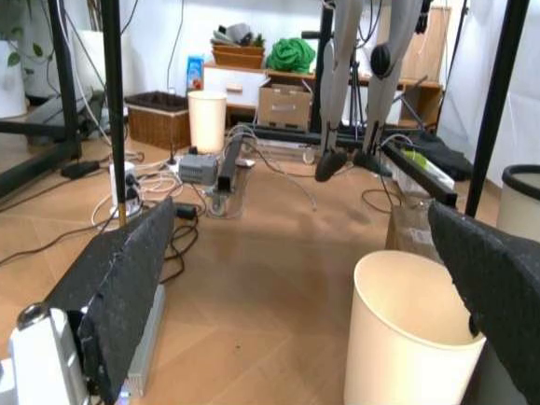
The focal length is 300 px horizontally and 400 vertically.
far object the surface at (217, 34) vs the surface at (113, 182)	surface at (217, 34)
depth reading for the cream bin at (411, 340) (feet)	1.4
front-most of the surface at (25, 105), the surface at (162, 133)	surface at (162, 133)
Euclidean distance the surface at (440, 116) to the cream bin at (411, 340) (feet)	7.5
